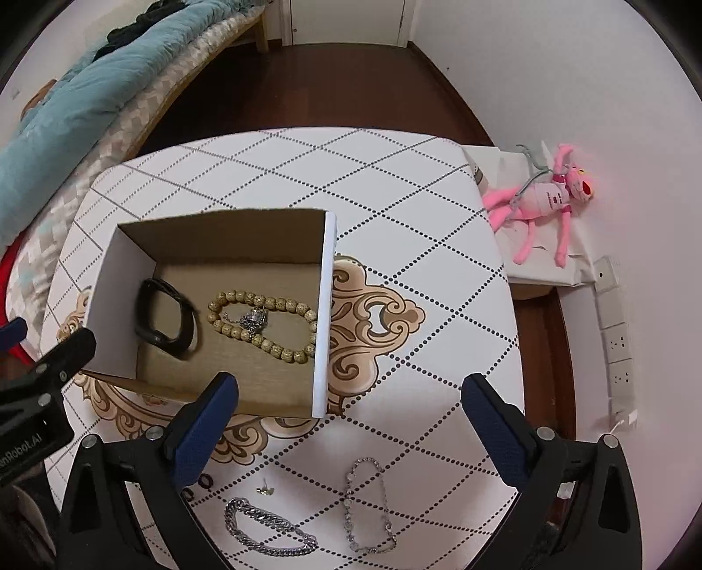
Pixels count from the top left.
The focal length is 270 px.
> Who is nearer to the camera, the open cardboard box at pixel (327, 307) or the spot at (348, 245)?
open cardboard box at pixel (327, 307)
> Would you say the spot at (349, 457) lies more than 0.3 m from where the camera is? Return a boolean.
false
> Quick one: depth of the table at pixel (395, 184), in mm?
258
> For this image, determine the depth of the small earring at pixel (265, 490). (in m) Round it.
0.16
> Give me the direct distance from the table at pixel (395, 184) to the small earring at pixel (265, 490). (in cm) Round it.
30
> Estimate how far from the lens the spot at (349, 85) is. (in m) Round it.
1.05
